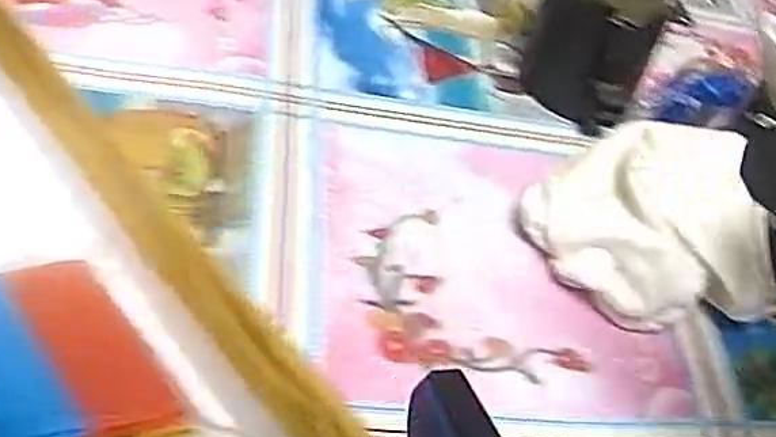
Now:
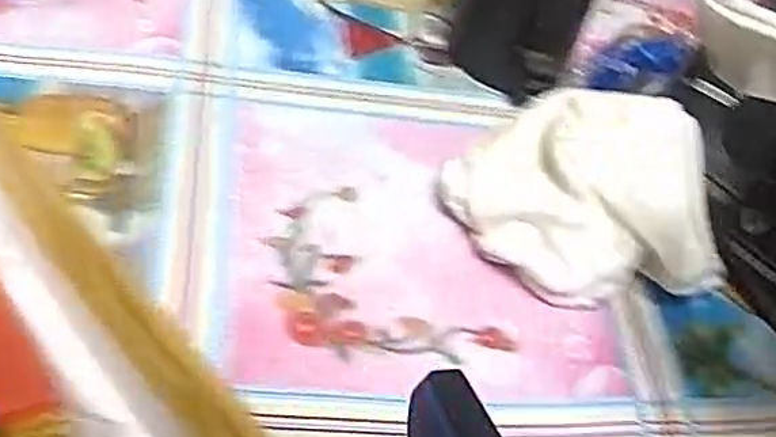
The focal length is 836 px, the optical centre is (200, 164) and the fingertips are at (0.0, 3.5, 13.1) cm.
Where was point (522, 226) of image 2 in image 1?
[598, 252]
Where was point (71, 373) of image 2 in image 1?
[185, 384]
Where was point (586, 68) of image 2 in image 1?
[652, 100]
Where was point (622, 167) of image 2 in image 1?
[691, 198]
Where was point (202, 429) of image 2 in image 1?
out of view
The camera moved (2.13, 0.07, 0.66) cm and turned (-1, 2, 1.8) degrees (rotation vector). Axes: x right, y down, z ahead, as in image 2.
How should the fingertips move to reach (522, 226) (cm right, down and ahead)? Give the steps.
In image 1: (598, 252)
Lens distortion: too large to triangulate
Depth by eye ≈ 25.7 cm
Right of the camera ≈ 10.5 cm
Down from the camera ≈ 2.0 cm
Offset = (right, down, depth) - fingertips = (10.5, 2.0, 25.7) - (0.0, 3.5, 13.1) = (10.5, -1.5, 12.6) cm
Between the fingers? no
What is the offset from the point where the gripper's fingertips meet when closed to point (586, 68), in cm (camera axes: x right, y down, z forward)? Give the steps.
In image 1: (652, 100)
Lens distortion: too large to triangulate
Depth by eye ≈ 32.3 cm
Right of the camera ≈ 16.2 cm
Down from the camera ≈ -4.0 cm
Offset = (right, down, depth) - fingertips = (16.2, -4.0, 32.3) - (0.0, 3.5, 13.1) = (16.2, -7.5, 19.2) cm
Between the fingers? no
